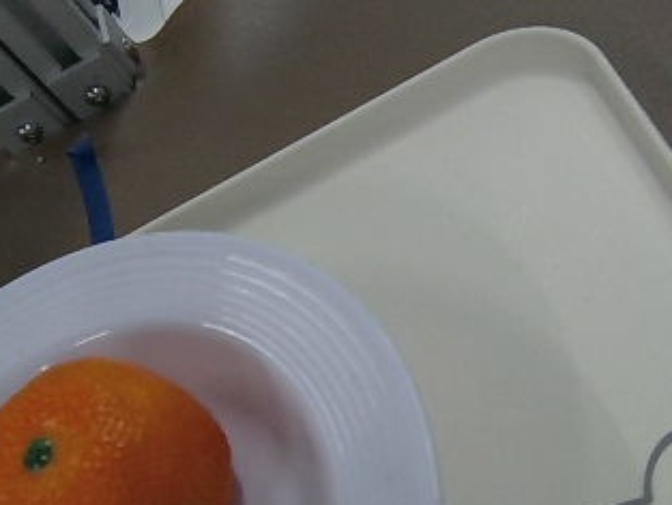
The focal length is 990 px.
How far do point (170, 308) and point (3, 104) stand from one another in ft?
0.571

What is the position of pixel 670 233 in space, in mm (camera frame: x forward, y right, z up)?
(286, 98, 6)

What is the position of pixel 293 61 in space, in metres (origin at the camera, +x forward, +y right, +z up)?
(0.398, -0.016, 0.075)

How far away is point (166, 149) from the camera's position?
0.401 meters

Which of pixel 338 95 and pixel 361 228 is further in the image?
pixel 338 95

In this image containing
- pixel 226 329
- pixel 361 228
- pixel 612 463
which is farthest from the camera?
pixel 361 228

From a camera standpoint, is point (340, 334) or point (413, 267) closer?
point (340, 334)

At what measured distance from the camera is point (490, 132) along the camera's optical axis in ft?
1.102

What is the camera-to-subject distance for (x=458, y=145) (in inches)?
13.34

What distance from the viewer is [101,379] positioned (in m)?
0.262

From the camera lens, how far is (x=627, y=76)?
1.070ft

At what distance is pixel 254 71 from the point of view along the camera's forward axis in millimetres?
404

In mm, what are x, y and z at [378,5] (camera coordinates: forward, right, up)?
(395, 17, 97)

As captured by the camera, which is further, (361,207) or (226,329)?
(361,207)

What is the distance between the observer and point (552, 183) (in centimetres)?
31.4

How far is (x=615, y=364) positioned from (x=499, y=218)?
0.217ft

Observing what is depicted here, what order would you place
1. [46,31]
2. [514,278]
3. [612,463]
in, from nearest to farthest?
1. [612,463]
2. [514,278]
3. [46,31]

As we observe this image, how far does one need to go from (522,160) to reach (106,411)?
15.5 centimetres

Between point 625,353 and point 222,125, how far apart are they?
19.2 centimetres

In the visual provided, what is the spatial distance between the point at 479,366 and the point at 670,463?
0.208ft

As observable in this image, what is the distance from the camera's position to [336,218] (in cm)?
34.4

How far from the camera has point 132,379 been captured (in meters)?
0.265

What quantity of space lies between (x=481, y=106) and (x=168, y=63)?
0.149 meters
